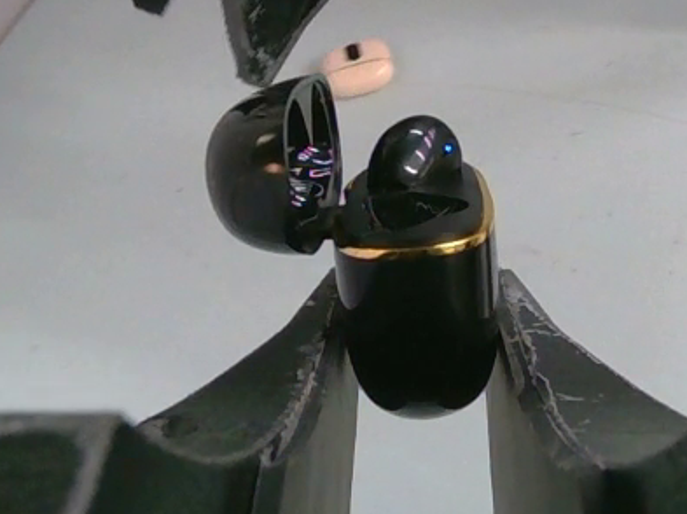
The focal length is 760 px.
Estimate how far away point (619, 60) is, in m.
0.57
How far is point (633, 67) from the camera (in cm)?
56.6
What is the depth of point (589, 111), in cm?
55.1
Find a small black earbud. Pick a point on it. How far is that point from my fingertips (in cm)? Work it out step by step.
Where the fingertips would meet: at (428, 289), depth ≈ 14.9 cm
Small black earbud: at (418, 152), depth ≈ 10.4 cm
Ahead = object depth − fingertip depth = 10.4 − 14.9 = -4.5 cm
Right of the fingertips ≈ -0.1 cm
Down from the fingertips ≈ -2.5 cm
Total distance = √(ahead² + right² + down²) = √((-4.5)² + (-0.1)² + (-2.5)²) = 5.1 cm
